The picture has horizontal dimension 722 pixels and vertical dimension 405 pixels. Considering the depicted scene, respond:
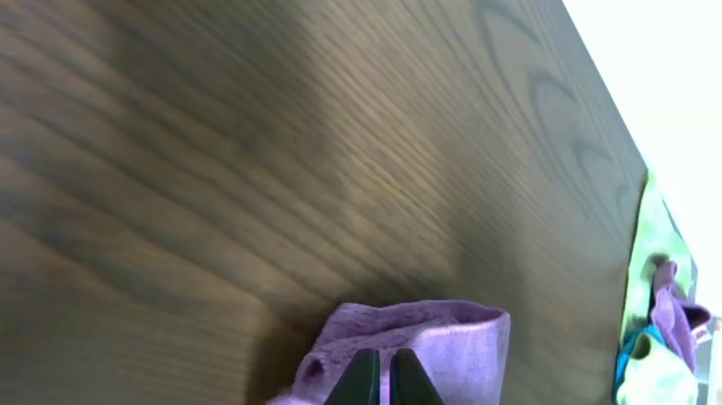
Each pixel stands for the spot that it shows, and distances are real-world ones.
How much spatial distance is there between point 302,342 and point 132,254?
0.084m

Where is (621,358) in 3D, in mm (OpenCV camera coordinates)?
(314, 188, 503)

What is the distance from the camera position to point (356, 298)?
224mm

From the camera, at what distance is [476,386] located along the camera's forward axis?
21.7 cm

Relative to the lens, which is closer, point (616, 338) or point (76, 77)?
point (76, 77)

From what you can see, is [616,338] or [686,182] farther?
[686,182]

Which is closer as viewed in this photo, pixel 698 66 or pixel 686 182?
pixel 698 66

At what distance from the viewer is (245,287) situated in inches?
7.17

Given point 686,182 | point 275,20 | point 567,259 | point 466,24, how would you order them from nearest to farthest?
point 275,20, point 466,24, point 567,259, point 686,182

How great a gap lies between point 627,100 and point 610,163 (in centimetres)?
7.9

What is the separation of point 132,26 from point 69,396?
124mm

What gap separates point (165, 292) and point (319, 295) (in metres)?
0.071

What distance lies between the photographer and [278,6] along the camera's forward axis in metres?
0.193

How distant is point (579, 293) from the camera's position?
42.8 centimetres

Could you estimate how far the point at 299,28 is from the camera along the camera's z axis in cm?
20.1

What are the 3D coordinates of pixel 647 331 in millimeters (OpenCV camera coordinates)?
(351, 159, 512)

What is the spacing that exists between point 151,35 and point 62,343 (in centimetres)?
10.7

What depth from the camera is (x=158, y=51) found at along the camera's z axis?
0.524ft

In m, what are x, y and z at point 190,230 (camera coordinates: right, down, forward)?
(-0.064, 0.011, 0.167)

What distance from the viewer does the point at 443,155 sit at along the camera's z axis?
0.273 m

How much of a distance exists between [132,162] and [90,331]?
5.8 cm

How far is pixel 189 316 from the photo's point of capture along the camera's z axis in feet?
0.547

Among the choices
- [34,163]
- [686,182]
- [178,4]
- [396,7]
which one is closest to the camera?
[34,163]
